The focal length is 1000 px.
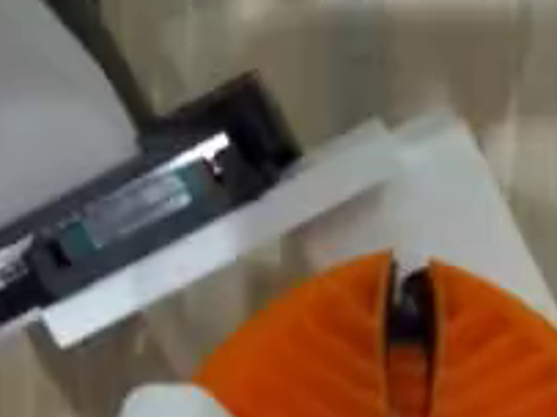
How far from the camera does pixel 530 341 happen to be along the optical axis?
0.166 m

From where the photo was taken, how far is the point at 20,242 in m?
0.185

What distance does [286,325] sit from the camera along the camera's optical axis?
176 millimetres

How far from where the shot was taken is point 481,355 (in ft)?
0.541

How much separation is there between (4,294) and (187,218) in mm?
38

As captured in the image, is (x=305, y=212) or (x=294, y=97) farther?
(x=294, y=97)

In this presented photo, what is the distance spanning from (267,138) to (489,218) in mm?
48

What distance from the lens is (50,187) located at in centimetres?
17.9

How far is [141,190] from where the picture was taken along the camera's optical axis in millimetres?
183

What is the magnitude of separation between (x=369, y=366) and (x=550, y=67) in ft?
0.738

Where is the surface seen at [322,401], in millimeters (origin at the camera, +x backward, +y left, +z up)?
(-162, -7, -31)

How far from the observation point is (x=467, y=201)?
0.196 m

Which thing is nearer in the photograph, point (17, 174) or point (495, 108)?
point (17, 174)

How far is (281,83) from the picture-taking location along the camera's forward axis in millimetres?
370

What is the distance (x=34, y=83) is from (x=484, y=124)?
237 mm

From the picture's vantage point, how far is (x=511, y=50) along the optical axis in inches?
14.19

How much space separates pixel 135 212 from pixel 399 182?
0.166 feet

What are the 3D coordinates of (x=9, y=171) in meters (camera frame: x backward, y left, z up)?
(-0.169, 0.043, 0.006)

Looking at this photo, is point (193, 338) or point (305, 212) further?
point (193, 338)

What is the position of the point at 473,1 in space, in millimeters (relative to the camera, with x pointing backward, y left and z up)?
(-359, -70, 74)

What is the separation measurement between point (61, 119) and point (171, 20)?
8.30 inches
